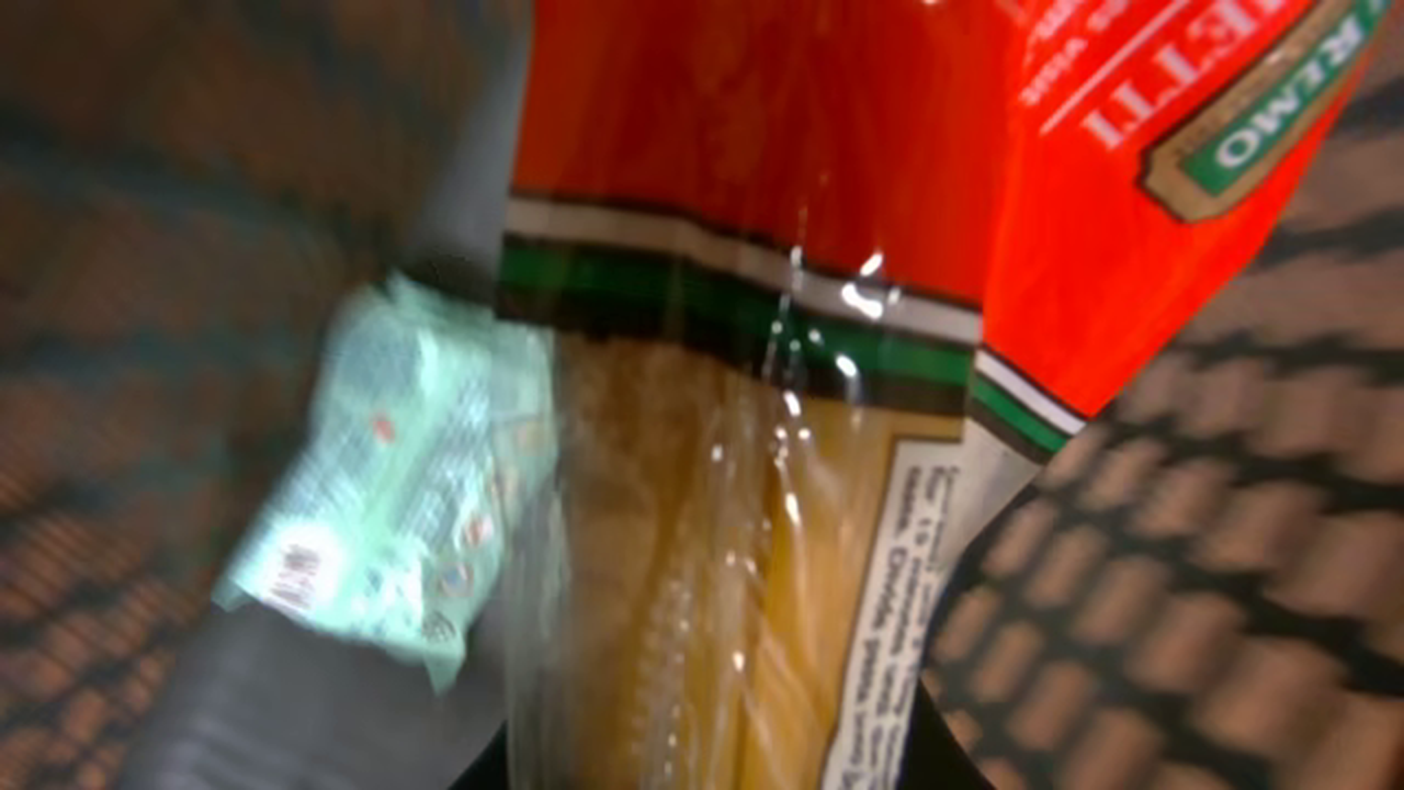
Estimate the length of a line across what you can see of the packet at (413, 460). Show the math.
Physical span ≈ 12.1 cm
Endpoints: (335, 635), (481, 310)
Span in the image = sqrt((481 - 335)^2 + (635 - 310)^2) = 356 px
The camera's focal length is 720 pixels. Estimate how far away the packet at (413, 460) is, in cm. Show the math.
Depth = focal length * physical span / span in the image = 720 * 12.1 / 356 = 24.5 cm
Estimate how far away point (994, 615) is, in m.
0.247
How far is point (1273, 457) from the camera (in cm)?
18.2
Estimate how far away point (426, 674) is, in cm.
26.3
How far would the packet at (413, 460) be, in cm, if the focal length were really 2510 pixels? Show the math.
Depth = focal length * physical span / span in the image = 2510 * 12.1 / 356 = 85.3 cm
